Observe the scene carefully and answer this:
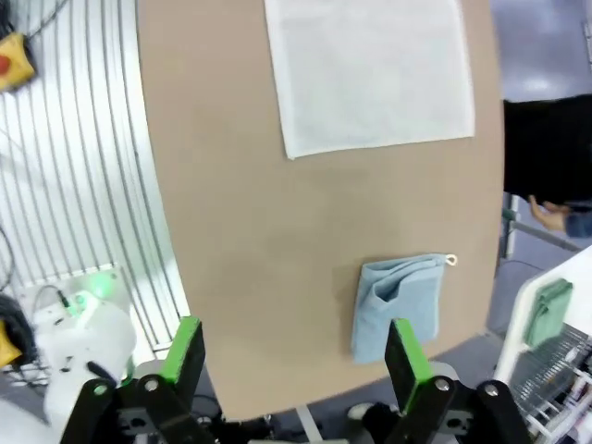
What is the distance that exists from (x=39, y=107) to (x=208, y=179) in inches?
13.86

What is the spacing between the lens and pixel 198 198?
0.412 m

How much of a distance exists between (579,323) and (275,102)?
1371 mm

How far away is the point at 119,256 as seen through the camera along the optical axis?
1.738 feet

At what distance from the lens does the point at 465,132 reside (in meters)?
0.508

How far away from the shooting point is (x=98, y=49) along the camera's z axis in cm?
42.3

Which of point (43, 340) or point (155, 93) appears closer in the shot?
point (155, 93)

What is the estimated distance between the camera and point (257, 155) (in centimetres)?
42.0

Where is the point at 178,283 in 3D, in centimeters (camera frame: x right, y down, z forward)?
(-21.4, 10.0, 57.4)

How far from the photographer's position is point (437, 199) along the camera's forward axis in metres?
0.525

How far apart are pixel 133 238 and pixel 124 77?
0.894ft

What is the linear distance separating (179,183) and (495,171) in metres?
0.551

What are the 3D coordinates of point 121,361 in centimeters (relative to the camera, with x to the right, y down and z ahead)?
(-29.7, 22.4, 48.0)

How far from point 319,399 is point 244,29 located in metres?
0.620

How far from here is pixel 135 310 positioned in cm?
56.3

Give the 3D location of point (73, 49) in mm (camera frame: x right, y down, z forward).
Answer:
(-371, -297, 407)

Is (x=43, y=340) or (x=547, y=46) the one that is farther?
(x=547, y=46)

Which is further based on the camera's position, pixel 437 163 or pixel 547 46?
pixel 547 46

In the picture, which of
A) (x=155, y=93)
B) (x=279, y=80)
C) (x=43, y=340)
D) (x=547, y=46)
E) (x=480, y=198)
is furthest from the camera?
(x=547, y=46)

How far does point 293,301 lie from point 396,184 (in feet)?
0.773

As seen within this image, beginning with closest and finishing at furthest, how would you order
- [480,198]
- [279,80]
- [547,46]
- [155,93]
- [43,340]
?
[155,93]
[279,80]
[43,340]
[480,198]
[547,46]

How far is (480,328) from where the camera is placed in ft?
2.212

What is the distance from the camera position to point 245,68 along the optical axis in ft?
1.259
